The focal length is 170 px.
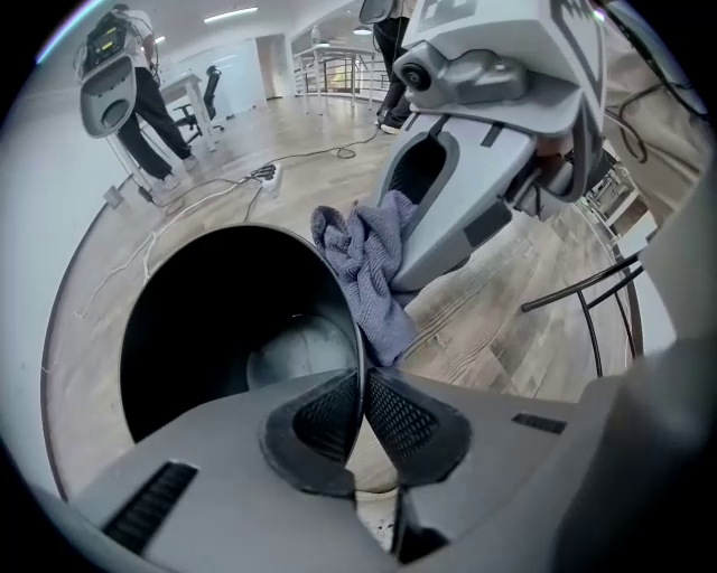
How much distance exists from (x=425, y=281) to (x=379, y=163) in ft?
2.757

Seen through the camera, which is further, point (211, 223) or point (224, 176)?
point (224, 176)

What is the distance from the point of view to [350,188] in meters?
0.587

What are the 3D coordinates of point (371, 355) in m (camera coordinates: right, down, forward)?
(0.007, 0.042, 0.098)

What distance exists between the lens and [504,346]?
321mm

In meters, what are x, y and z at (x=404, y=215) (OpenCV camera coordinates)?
(0.025, -0.039, 0.087)

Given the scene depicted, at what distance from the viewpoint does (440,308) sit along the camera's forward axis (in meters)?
0.365

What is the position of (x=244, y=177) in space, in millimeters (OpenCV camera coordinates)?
(-551, -523, 635)

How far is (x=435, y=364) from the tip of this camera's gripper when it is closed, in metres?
0.268

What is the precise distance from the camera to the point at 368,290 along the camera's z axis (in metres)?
0.088

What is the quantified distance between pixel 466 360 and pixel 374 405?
1.055 ft

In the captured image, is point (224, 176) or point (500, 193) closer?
point (500, 193)

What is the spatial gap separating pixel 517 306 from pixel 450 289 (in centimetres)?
21.9

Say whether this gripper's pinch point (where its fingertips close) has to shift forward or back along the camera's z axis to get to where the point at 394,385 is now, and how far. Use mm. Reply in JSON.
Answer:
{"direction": "back", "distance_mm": 30}

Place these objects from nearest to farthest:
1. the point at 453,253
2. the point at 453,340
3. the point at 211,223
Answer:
1. the point at 453,253
2. the point at 453,340
3. the point at 211,223

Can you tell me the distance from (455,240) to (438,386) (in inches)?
2.76

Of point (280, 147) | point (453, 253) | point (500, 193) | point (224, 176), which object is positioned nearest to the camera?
point (500, 193)

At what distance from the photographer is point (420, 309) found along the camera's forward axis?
1.193ft

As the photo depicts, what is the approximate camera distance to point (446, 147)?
0.063 m

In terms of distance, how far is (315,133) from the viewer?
956mm

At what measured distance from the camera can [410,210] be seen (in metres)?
0.087

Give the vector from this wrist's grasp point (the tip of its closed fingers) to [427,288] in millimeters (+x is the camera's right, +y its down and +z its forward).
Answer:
(154, -48, 278)

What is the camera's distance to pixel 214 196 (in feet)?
1.954

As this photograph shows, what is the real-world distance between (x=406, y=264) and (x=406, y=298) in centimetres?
2.9

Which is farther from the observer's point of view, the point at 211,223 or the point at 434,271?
the point at 211,223

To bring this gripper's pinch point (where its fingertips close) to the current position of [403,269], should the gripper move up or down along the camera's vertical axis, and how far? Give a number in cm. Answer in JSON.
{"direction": "up", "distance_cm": 6.2}

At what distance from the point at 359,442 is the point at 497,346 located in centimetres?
36.6
